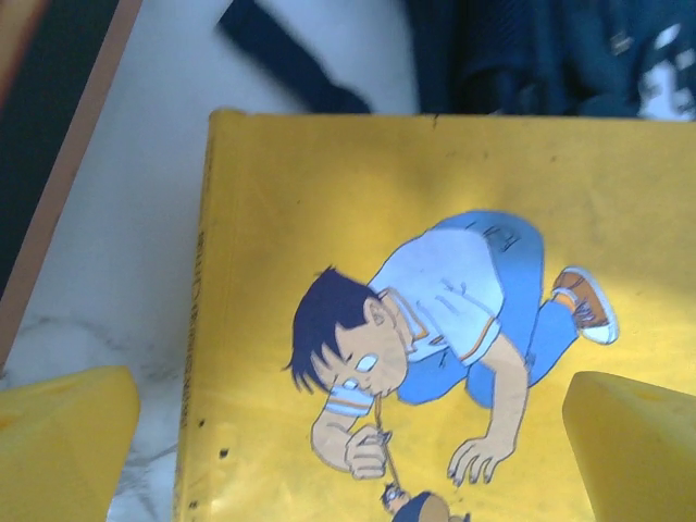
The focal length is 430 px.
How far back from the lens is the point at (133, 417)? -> 9.4 cm
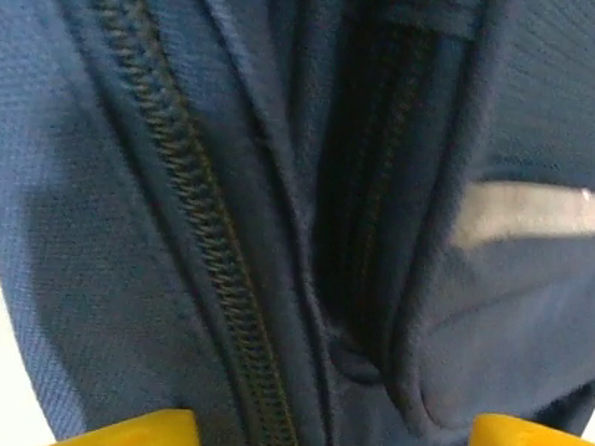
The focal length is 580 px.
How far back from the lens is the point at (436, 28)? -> 8.5 cm
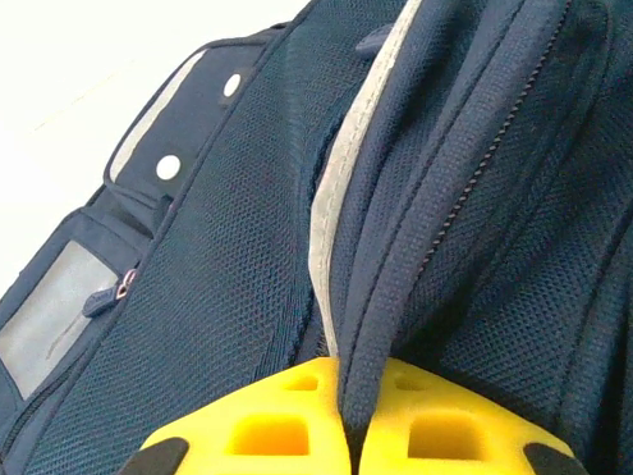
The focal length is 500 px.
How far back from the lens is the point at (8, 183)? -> 45.6 cm
